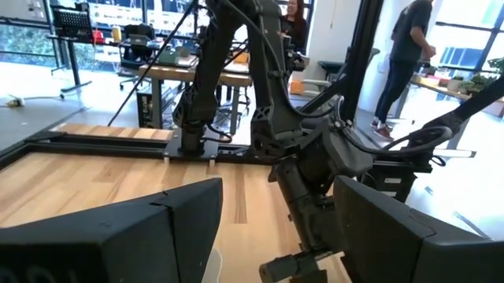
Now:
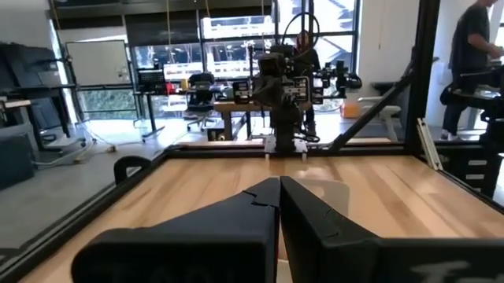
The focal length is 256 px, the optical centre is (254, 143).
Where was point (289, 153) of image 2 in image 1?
[194, 158]
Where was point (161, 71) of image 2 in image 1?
[86, 13]
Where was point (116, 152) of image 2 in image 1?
[21, 107]
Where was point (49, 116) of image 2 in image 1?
out of view
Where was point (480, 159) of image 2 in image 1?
[396, 177]
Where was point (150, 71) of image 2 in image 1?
[70, 11]
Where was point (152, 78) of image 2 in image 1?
[74, 20]
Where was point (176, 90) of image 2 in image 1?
[106, 40]
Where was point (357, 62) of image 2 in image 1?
[309, 39]
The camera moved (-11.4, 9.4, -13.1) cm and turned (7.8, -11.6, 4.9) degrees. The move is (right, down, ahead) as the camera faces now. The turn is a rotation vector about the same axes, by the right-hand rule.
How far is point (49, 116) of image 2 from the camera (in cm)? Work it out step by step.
Match in image 1: out of view, so can't triangulate
Depth ≈ 388.2 cm
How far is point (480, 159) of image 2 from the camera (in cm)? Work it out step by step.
Match in image 1: (396, 177)
Lens distortion: small
With the camera's turn undone = (396, 177) rotated by (-7.8, 11.6, -4.9) degrees = (484, 204)
Shift in y = 204 - 159 = 45 px
Pixels from centre = 204 - 143 = 61 px
Depth = (focal length × move down - pixels from centre × move ahead) / shift = (256 × 9.4 - 61 × (-13.1)) / 45 = (2406.4 - (-799.1)) / 45 = 3205.5 / 45 = 71.2 cm
